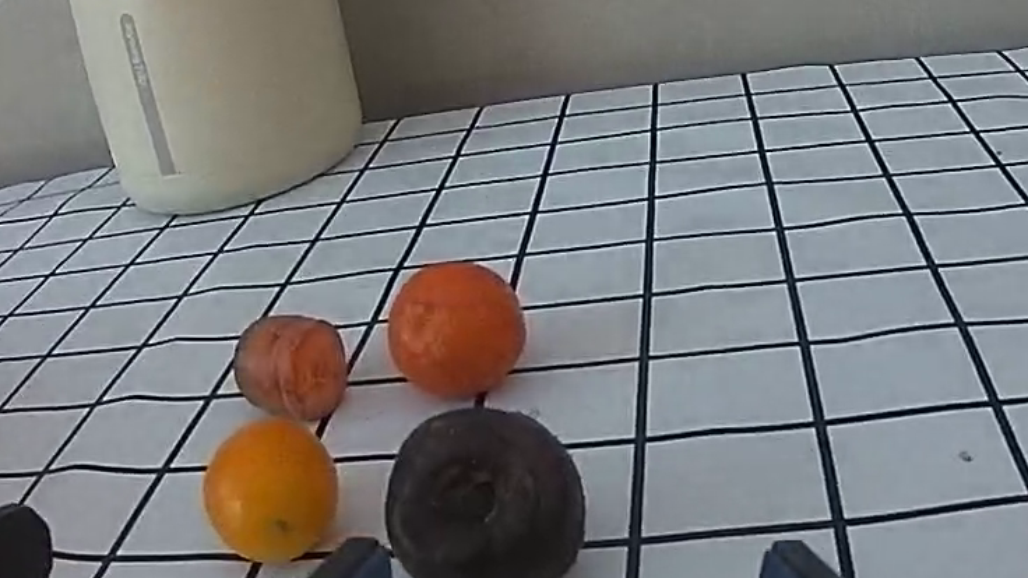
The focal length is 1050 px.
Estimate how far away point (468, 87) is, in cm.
58.4
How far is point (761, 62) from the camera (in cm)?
56.2
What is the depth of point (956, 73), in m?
0.498
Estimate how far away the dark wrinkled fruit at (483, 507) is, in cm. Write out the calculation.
Actual size ≈ 4.3 cm
Endpoints: (386, 507), (584, 507)
Size in pixels = 584 - 386 = 198 px
Depth = focal length · actual size / size in pixels = 1050 · 4.3 / 198 = 22.8 cm
